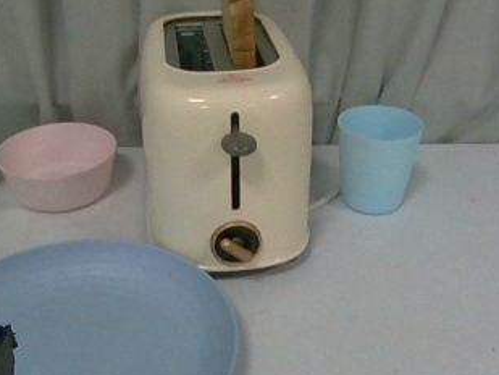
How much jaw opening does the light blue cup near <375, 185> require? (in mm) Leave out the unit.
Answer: 65
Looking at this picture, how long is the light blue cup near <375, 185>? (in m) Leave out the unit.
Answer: 0.104
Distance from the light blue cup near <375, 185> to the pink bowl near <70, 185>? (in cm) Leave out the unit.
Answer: 28.0
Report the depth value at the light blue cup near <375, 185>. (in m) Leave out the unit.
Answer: 0.583
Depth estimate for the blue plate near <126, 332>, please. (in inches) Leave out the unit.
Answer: 18.5
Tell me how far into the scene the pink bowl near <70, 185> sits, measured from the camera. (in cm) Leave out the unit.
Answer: 59.9
